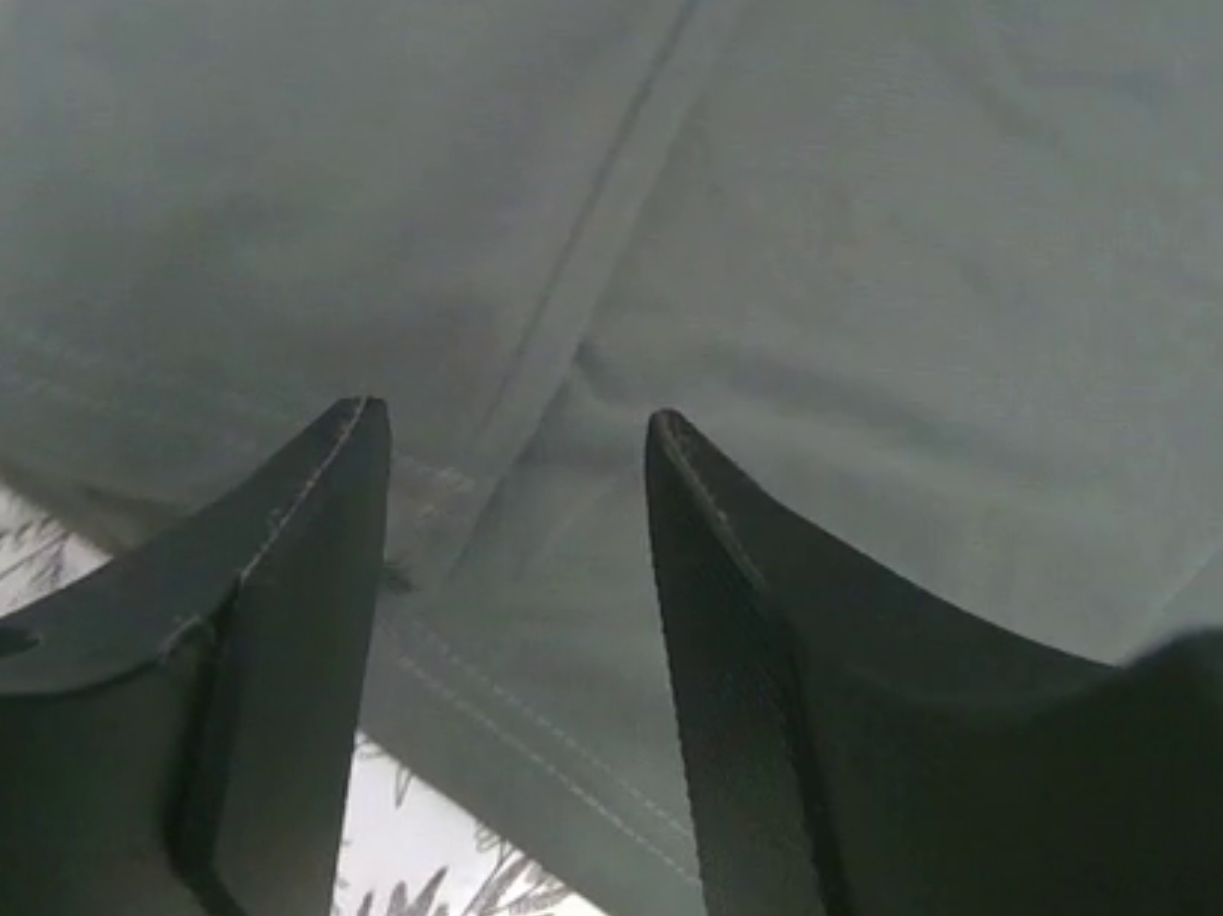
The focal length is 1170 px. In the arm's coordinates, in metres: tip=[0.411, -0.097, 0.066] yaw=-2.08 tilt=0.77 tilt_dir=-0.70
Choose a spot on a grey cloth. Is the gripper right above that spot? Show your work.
Grey cloth: pixel (882, 19)
Spot straight below the gripper: (459, 359)
Gap right in the picture ≈ 0.074 m
Gap up in the picture ≈ 0.058 m
Picture right, in the arm's axes = (cos(yaw), sin(yaw)) = (cos(-2.08), sin(-2.08)) = (-0.487, -0.873)
Picture up, in the arm's axes = (-sin(yaw), cos(yaw)) = (0.873, -0.487)
Move = gap right · picture right + gap up · picture up = 0.074 · (-0.487, -0.873) + 0.058 · (0.873, -0.487) = (0.015, -0.093) m
Goal = tip + move = (0.411, -0.097) + (0.015, -0.093) = (0.426, -0.190) m
Length of the move = √(0.015² + (-0.093)²) = 0.094 m
Lined up (within 0.02 m)? 0.094 ≥ 0.02, so no
